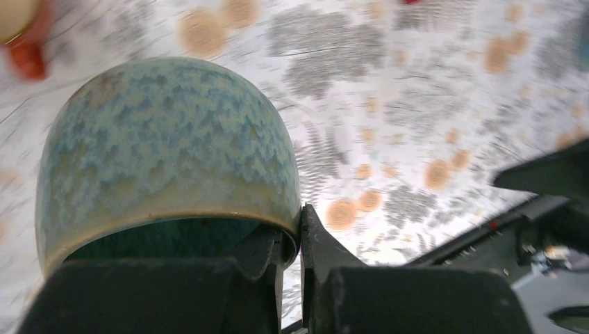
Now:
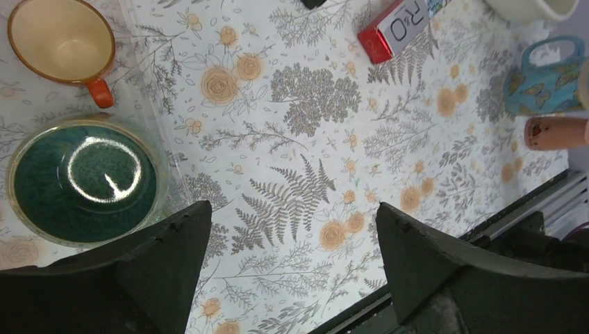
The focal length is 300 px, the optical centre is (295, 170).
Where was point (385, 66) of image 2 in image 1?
[419, 7]
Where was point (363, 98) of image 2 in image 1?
[388, 51]
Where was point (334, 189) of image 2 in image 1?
[345, 164]
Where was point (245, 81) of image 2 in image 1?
[233, 30]
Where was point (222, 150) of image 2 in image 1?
hidden
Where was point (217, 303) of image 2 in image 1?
hidden
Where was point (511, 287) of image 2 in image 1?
on the gripper
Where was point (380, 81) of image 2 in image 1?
[411, 28]
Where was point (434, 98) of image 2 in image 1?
[481, 50]
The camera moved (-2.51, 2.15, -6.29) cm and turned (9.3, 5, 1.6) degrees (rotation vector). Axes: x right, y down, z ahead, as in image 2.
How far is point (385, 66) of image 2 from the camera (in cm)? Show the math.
Same point in image 1: (419, 7)
Lens distortion: small
With the camera's turn undone = (419, 7) rotated by (-9.3, -5, -1.6) degrees = (379, 66)
Parallax in x = 379 - 385 = -6 px, too small to triangulate
Depth by eye ≈ 42.6 cm
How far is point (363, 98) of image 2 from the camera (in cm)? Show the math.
Same point in image 1: (388, 51)
Lens distortion: small
With the camera's turn undone = (388, 51) rotated by (-9.3, -5, -1.6) degrees = (354, 104)
Parallax in x = 354 - 363 = -9 px, too small to triangulate
Depth by eye ≈ 41.3 cm
